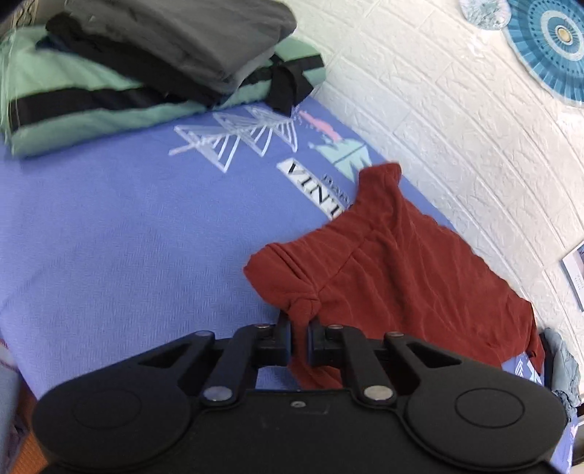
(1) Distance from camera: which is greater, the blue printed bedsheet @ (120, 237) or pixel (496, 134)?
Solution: pixel (496, 134)
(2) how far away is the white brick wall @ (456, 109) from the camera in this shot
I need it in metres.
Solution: 0.418
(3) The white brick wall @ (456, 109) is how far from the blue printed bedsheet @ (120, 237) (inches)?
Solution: 22.3
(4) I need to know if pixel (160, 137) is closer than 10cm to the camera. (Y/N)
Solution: N
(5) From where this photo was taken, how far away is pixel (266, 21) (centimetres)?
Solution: 24.6
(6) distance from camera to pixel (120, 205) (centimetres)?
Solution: 17.2
